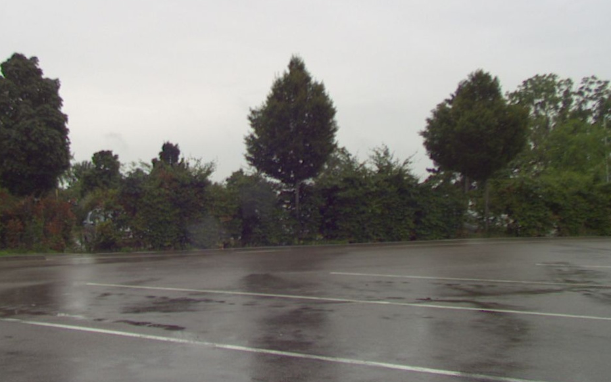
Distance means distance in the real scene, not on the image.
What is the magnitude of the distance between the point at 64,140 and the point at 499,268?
15.2 metres

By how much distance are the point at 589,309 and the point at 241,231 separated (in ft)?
47.1

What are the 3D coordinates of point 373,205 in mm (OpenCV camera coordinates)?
(2351, 494, 24012)

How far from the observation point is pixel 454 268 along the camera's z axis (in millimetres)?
15172

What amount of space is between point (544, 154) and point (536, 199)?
26.5m

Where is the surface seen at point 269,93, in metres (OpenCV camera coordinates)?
(-1.31, -3.42, 23.77)

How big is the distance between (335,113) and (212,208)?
5556mm

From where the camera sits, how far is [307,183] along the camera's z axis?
24.5 m

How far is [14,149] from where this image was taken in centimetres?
2139

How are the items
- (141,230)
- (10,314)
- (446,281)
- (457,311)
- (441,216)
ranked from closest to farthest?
1. (457,311)
2. (446,281)
3. (141,230)
4. (10,314)
5. (441,216)

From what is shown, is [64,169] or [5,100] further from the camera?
[64,169]

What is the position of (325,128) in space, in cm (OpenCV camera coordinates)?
(65, -211, 2323)

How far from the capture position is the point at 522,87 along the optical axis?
64283mm

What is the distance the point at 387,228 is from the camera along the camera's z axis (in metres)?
24.2

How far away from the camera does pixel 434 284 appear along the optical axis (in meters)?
12.2

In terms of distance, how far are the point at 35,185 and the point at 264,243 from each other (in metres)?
8.62

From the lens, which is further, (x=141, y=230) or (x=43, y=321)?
(x=43, y=321)

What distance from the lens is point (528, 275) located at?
44.9ft

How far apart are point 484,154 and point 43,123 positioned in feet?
52.5

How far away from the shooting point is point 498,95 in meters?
26.6

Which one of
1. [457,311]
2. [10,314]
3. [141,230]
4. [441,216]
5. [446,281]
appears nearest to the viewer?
[457,311]

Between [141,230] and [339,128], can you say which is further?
[339,128]

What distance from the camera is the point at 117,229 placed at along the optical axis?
20.7m
